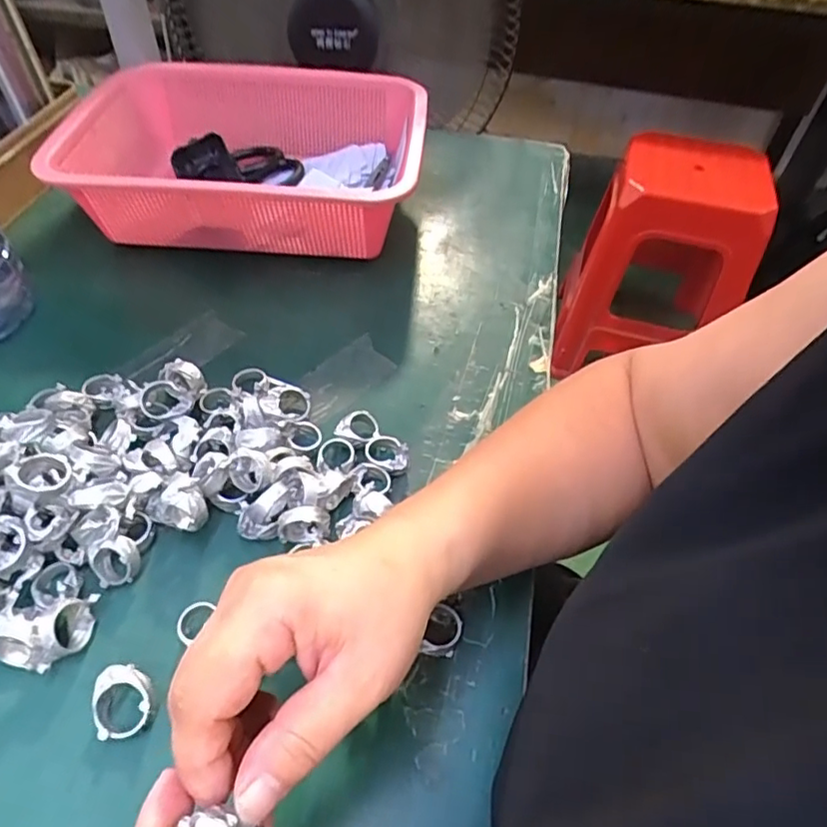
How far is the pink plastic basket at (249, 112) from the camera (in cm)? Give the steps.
Edge pixels: (37, 149), (419, 171)
True span ≈ 34.6 cm
Span in pixels = √((419 − 37)² + (171 − 149)²) = 383 px
Focal length ≈ 580 px
Distance from the camera = focal length × true span ÷ span in pixels = 580 × 34.6 ÷ 383 = 52.4 cm
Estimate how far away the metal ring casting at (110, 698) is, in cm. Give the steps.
Edge pixels: (121, 664), (121, 740)
True span ≈ 3.7 cm
Span in pixels = 740 − 664 = 76 px
Distance from the camera = focal length × true span ÷ span in pixels = 580 × 3.7 ÷ 76 = 28.2 cm
